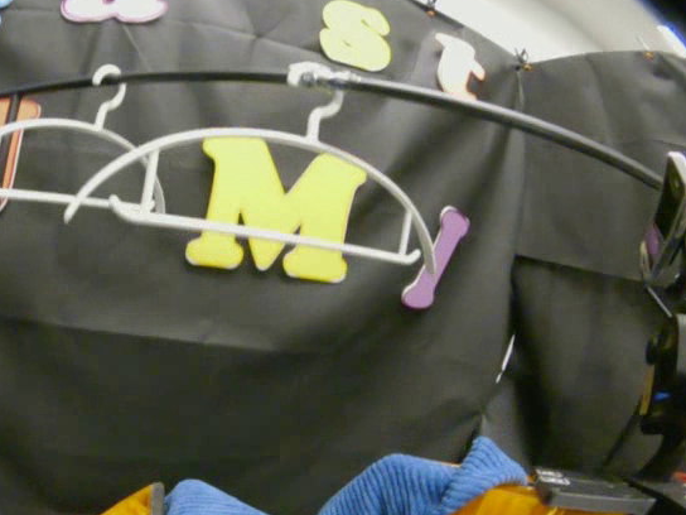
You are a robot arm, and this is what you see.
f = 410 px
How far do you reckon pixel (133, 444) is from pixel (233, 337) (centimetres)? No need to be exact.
about 35 centimetres
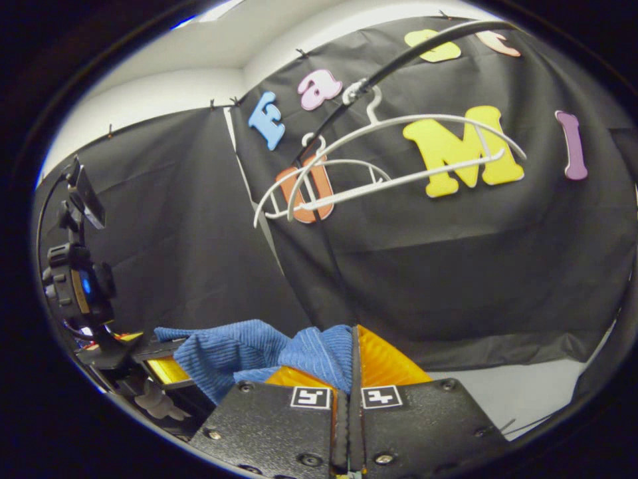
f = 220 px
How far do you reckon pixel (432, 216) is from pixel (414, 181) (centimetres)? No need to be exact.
about 15 centimetres
